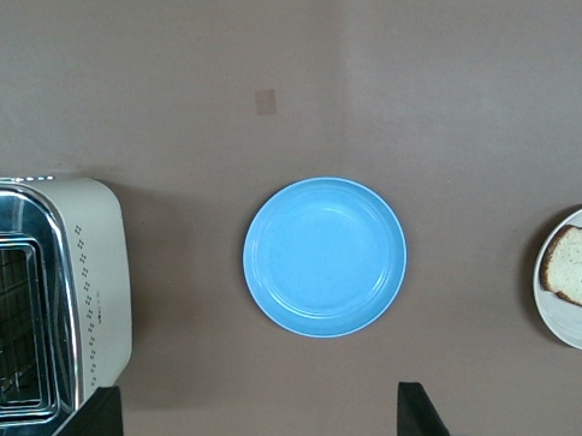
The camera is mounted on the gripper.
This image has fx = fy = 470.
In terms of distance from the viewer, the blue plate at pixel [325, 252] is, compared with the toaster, farther.
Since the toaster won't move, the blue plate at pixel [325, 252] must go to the left in the image to meet it.
